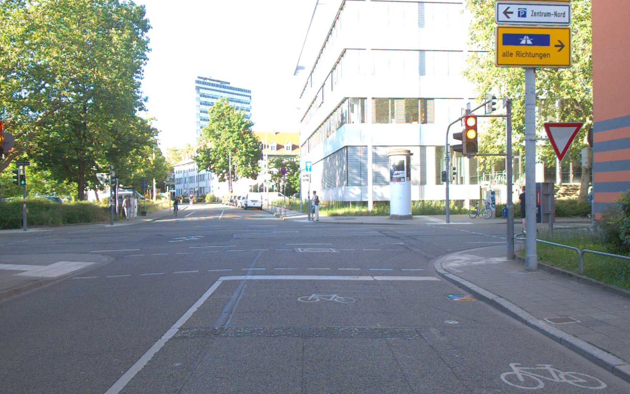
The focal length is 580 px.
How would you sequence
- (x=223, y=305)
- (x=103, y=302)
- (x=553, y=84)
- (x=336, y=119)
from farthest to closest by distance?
1. (x=336, y=119)
2. (x=553, y=84)
3. (x=103, y=302)
4. (x=223, y=305)

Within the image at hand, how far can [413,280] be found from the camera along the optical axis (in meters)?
10.9

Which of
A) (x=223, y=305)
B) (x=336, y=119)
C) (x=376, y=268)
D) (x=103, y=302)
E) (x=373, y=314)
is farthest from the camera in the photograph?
(x=336, y=119)

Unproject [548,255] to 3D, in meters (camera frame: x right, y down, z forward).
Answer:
(4.69, 1.13, 11.54)

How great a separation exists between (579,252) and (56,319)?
9.46 metres

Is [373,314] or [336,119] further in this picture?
[336,119]

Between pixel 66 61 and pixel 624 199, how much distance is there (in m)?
29.5

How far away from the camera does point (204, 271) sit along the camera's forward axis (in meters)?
12.4

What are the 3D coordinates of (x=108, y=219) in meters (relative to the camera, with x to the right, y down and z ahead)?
(-13.48, 1.43, 38.38)

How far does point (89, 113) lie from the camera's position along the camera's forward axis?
38555mm

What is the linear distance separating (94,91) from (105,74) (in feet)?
25.7

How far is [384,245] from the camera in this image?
17989mm

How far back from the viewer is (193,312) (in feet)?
26.0

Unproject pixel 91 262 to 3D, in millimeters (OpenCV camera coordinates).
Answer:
(-5768, 1605, 15144)

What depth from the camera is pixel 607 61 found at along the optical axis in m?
16.4

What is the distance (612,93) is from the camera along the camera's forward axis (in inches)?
637

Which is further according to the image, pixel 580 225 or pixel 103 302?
pixel 580 225

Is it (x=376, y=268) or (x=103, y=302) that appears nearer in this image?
(x=103, y=302)

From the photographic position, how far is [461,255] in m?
15.1

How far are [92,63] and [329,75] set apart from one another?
2893 cm

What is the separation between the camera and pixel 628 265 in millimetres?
9015

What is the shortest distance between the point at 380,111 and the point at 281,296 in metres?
44.5

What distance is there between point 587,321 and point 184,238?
17129mm
